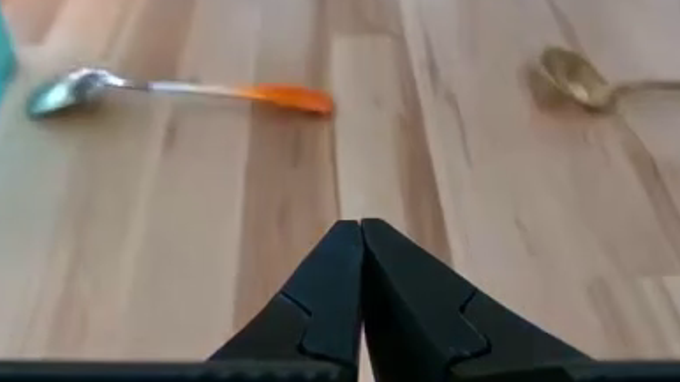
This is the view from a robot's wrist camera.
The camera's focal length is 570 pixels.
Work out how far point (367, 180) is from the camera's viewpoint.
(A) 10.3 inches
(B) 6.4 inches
A
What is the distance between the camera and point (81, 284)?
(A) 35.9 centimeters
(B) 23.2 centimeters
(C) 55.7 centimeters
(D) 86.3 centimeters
B
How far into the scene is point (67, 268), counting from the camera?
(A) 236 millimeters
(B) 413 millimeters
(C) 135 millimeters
A
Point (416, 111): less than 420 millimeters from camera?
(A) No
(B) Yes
B
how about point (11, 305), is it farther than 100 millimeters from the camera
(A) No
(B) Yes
B
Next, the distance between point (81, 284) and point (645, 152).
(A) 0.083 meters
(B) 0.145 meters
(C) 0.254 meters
C
